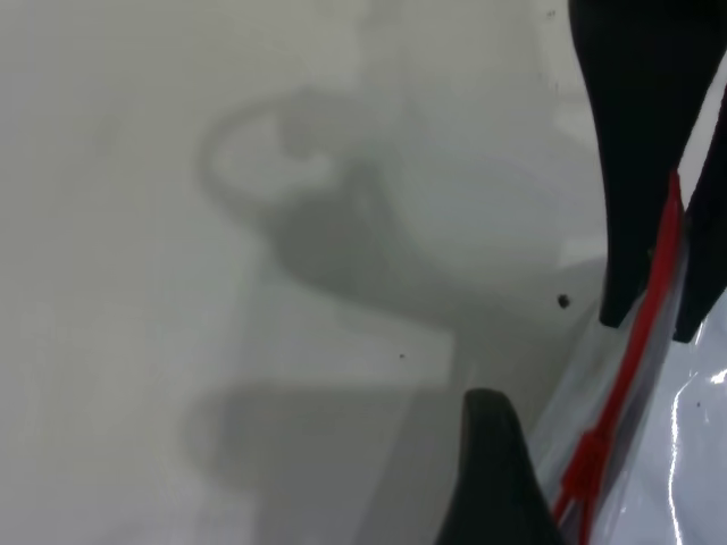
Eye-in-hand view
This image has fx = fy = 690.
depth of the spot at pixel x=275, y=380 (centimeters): 23.0
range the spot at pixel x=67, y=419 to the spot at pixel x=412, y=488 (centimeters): 11.2
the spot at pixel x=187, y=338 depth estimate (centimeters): 23.1
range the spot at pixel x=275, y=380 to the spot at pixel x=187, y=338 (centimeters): 3.2
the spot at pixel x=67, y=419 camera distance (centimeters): 22.3
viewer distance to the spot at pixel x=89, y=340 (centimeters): 22.9
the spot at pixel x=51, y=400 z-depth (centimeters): 22.4
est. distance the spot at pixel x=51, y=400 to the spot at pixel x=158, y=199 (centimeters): 7.4
